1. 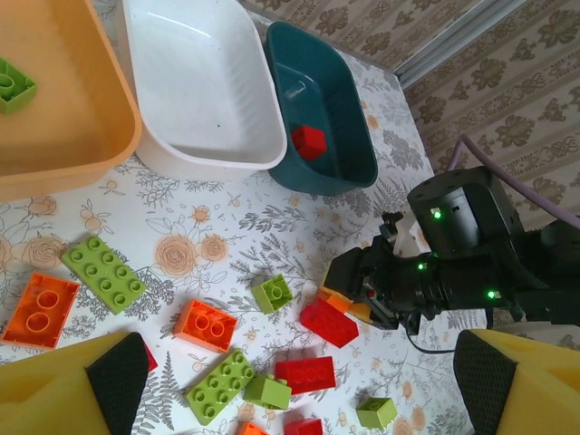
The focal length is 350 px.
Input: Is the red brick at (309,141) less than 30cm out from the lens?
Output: No
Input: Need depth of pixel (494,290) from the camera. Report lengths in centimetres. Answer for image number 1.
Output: 28.9cm
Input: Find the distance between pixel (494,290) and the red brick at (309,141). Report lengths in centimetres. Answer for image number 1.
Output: 28.8cm
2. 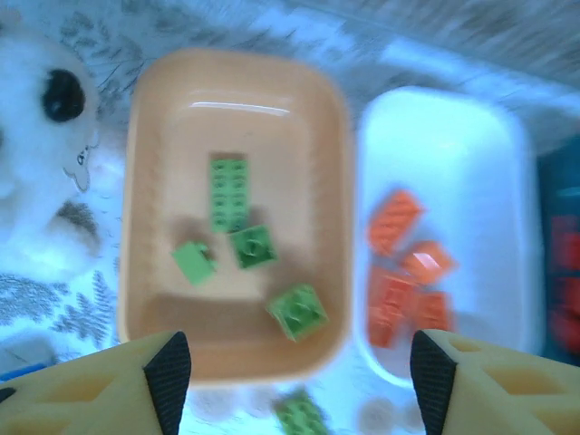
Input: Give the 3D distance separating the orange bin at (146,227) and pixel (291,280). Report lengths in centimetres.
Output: 12.9cm
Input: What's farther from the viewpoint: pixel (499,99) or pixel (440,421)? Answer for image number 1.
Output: Pixel (499,99)
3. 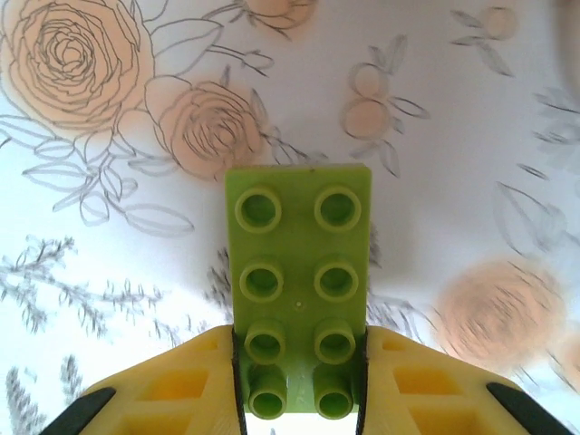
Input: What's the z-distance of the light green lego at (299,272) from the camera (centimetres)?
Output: 8.0cm
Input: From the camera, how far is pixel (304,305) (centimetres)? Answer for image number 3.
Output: 8.2cm
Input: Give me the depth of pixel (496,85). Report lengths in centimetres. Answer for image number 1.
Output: 73.4cm
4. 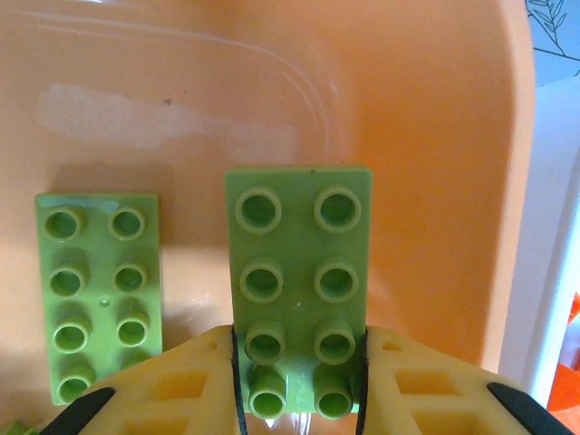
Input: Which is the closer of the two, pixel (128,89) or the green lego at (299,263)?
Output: The green lego at (299,263)
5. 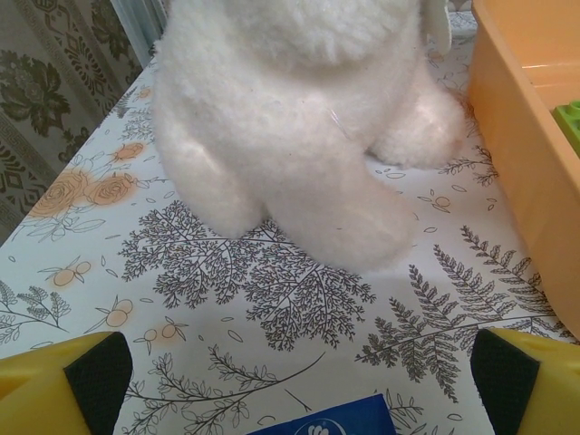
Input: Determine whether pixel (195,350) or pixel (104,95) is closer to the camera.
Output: Pixel (195,350)
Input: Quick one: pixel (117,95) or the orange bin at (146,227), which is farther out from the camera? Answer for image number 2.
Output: Pixel (117,95)
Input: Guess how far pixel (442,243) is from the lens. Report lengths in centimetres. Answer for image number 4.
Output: 9.3cm
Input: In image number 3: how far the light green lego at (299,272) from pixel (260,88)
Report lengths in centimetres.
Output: 5.1cm
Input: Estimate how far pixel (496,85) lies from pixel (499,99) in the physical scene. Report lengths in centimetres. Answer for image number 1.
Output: 3.1cm
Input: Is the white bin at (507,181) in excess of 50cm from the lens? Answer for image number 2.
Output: No
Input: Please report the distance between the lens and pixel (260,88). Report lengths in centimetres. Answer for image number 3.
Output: 9.6cm
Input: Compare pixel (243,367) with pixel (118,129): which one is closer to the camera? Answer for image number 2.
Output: Pixel (243,367)
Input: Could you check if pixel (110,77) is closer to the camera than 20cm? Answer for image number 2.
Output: No
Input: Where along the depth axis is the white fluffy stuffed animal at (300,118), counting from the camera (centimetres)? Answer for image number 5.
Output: 12.1cm
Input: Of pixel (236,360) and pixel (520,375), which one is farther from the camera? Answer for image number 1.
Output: Pixel (236,360)
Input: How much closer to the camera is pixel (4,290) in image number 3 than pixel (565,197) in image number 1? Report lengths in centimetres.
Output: 53.4cm
